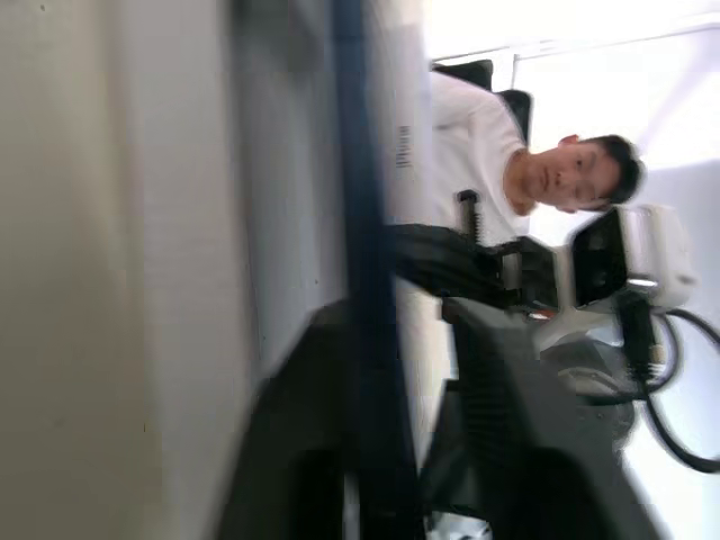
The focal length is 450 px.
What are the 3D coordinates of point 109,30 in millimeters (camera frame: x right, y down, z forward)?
(-55, -53, 96)

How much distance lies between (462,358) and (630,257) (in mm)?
144

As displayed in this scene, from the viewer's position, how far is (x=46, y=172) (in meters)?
0.086

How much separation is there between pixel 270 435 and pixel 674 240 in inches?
7.98

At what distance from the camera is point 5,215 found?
0.079 metres

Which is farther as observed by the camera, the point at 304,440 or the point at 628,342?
the point at 628,342

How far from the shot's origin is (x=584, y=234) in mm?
220

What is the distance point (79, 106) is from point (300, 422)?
80mm

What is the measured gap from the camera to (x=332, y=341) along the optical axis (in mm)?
75

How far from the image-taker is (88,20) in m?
0.092

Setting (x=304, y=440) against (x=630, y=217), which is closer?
(x=304, y=440)

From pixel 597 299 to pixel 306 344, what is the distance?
0.572 feet

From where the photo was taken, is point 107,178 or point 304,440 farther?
point 107,178

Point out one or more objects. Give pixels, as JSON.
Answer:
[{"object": "white shirt", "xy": [478, 136]}]

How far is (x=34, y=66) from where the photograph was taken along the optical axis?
8.3 centimetres

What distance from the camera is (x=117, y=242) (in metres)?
0.098

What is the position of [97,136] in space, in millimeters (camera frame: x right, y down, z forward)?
(-57, -29, 95)

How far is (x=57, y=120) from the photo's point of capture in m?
0.088
